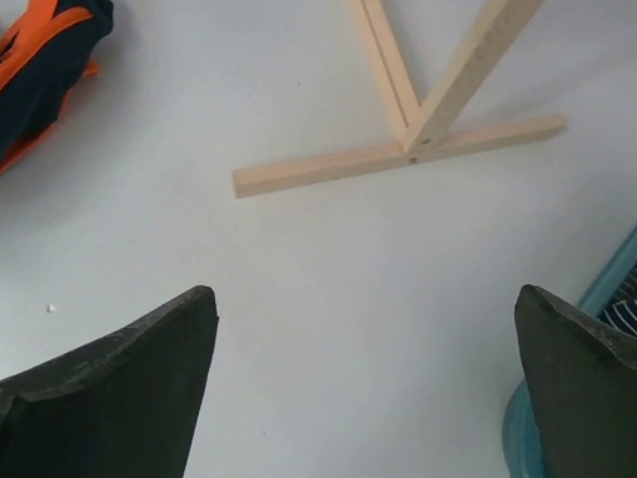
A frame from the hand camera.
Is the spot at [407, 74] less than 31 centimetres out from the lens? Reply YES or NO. NO
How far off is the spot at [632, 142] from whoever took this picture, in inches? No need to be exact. 18
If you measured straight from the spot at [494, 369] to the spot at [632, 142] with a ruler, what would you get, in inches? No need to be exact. 10
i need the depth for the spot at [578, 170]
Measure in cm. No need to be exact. 44
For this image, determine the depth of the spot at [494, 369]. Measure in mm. 381
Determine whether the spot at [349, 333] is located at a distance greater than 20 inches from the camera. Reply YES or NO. NO
